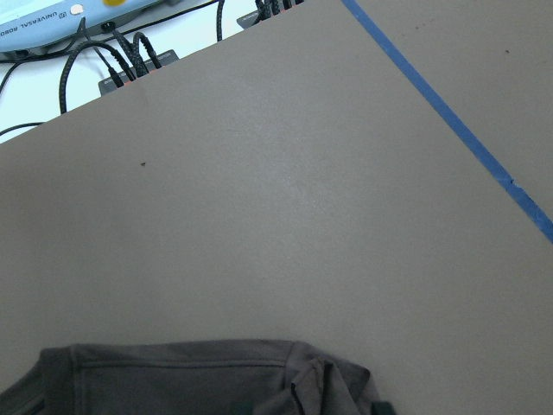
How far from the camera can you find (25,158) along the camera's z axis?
311 mm

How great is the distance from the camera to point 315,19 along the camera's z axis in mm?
350

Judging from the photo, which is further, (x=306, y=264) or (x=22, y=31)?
(x=22, y=31)

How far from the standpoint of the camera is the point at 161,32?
0.451 m

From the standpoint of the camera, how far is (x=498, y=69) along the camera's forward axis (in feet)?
1.028

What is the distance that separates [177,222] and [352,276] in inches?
4.91

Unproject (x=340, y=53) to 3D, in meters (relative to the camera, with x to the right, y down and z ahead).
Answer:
(0.053, -0.127, 0.332)

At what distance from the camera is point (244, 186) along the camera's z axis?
28.8 cm

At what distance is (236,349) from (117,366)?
7.3cm

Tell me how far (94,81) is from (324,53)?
26.9 centimetres

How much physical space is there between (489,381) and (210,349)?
162 millimetres

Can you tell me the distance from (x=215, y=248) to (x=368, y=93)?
6.62 inches

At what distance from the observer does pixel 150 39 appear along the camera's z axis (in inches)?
17.72

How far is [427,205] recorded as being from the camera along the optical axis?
27.2 cm

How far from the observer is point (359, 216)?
0.893 feet

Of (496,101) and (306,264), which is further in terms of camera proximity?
(496,101)

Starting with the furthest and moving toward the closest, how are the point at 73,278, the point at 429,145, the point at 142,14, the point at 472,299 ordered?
the point at 142,14
the point at 429,145
the point at 73,278
the point at 472,299

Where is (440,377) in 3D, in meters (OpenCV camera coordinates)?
(0.093, 0.098, 0.229)

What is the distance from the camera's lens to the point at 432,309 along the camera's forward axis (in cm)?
24.4

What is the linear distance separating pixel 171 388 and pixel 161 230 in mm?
102

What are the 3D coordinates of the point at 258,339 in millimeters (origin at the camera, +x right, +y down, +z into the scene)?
(-12, 82, 245)

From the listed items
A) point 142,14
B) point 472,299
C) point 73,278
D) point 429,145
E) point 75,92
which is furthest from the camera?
point 142,14

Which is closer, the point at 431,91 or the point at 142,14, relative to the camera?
the point at 431,91
